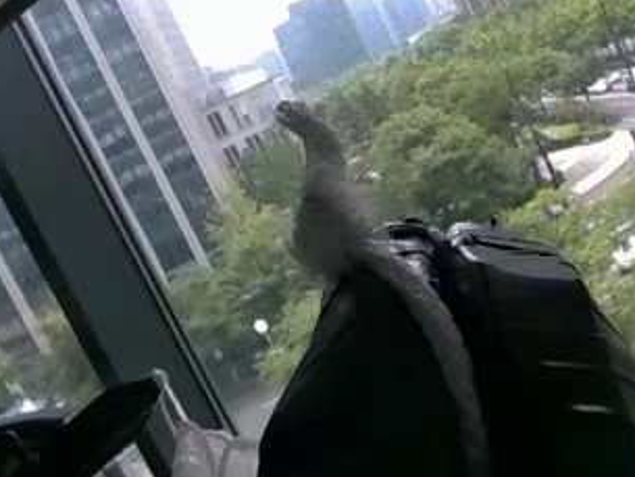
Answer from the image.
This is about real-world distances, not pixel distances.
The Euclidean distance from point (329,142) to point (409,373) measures 0.031m.
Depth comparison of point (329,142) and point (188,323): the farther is point (188,323).
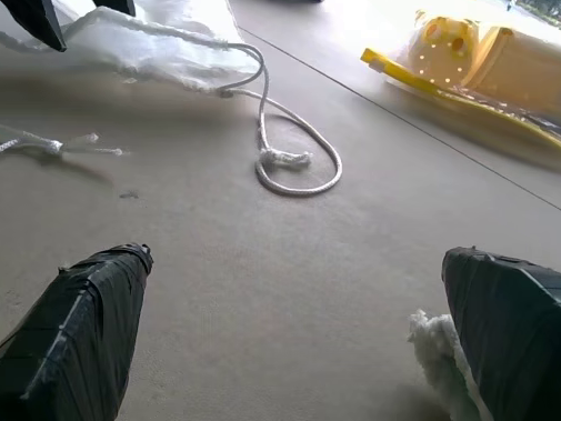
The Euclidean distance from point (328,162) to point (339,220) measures 0.056m.
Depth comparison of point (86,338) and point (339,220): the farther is point (339,220).
